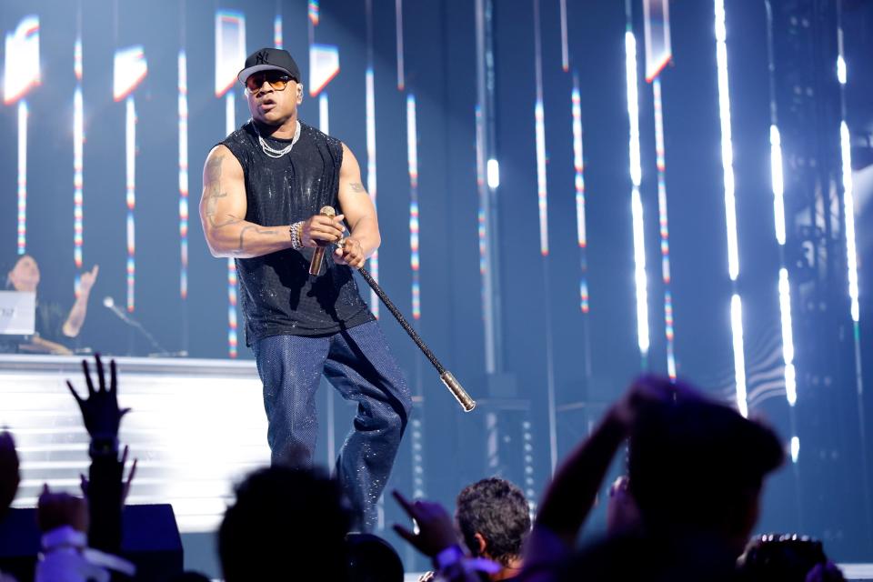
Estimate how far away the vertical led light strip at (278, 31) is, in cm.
1654.7
